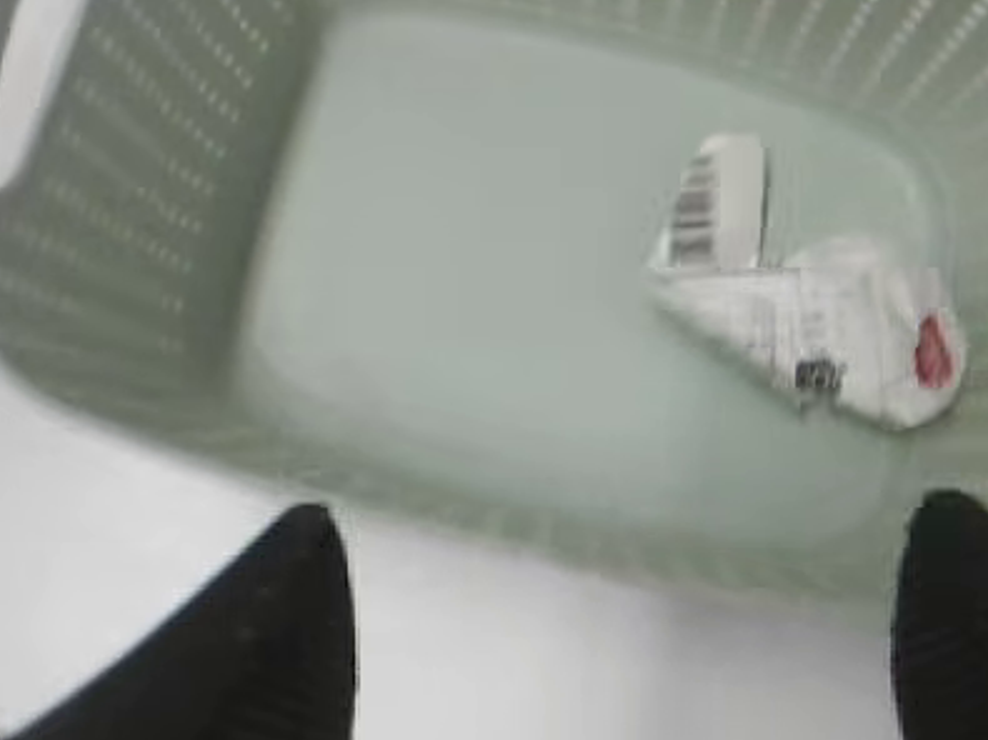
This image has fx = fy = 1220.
Prompt: Robot, how far forward along the gripper's pointing direction is the basket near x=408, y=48 from your fingertips?
A) 21 cm
B) 11 cm
Response: A) 21 cm

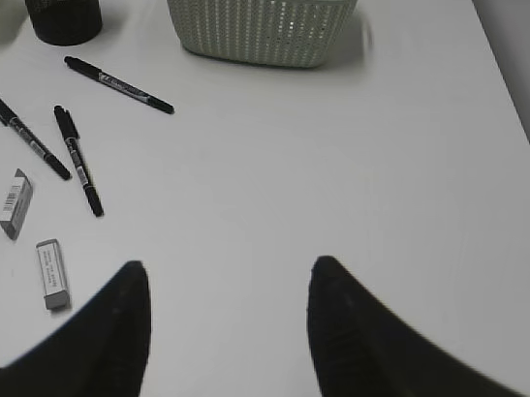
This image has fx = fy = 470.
Prompt: Robot, how far forward along the gripper's pointing direction is the slim black clipped pen near x=64, y=118 from your fingertips?
A) 35 cm
B) 135 cm
C) 69 cm
D) 266 cm
Response: A) 35 cm

